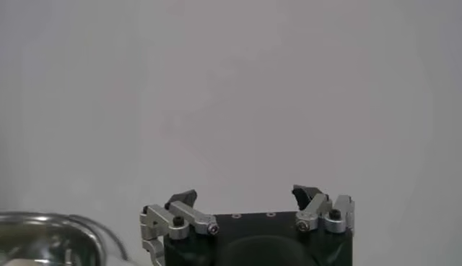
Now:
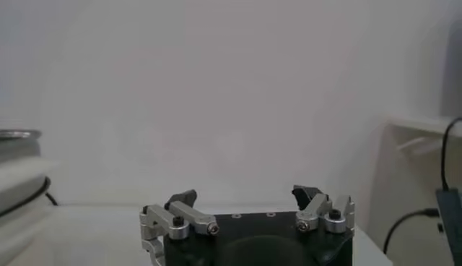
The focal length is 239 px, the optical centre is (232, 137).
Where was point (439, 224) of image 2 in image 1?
out of view
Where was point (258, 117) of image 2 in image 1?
[382, 245]
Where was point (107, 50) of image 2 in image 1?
[202, 118]
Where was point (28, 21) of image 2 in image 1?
[134, 76]
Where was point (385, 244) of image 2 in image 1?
out of view
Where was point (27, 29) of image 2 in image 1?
[132, 84]
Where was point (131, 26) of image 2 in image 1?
[233, 95]
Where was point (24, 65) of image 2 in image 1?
[123, 118]
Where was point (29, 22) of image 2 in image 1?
[135, 77]
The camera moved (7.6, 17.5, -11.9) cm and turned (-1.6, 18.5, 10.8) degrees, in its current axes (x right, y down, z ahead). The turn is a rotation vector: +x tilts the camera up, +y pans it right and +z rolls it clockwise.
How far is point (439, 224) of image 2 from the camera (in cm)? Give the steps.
Same point in image 1: out of view, so can't triangulate
Estimated depth ≈ 38.8 cm
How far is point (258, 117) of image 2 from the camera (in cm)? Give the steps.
Same point in image 1: (382, 245)
Lens distortion: small
With the camera's turn undone = (382, 245) rotated by (1.6, -18.5, -10.8) degrees = (303, 204)
Disparity in y = 204 − 117 = 87 px
Pixels from centre = 204 − 137 = 67 px
Depth = (focal length × move down − pixels from centre × move ahead) ÷ disparity = (239 × 17.5 − 67 × (-11.9)) ÷ 87 = (4182.5 − (-797.3)) ÷ 87 = 4979.8 ÷ 87 = 57.2 cm
